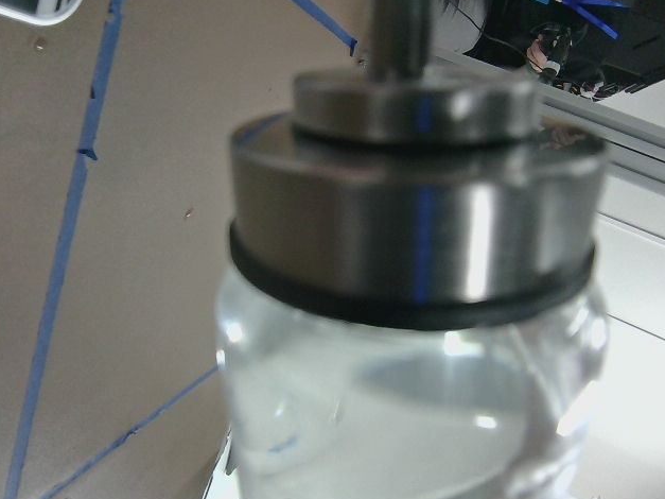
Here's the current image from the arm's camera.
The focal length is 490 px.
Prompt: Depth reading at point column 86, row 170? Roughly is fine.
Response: 26 centimeters

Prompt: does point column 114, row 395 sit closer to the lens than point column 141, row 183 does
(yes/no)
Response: no

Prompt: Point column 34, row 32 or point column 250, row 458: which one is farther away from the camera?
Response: point column 250, row 458

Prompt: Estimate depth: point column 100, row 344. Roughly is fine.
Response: 34 centimeters

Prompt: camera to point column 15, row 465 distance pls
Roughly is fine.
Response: 31 centimeters

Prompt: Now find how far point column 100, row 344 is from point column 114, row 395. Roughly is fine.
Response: 7 centimeters

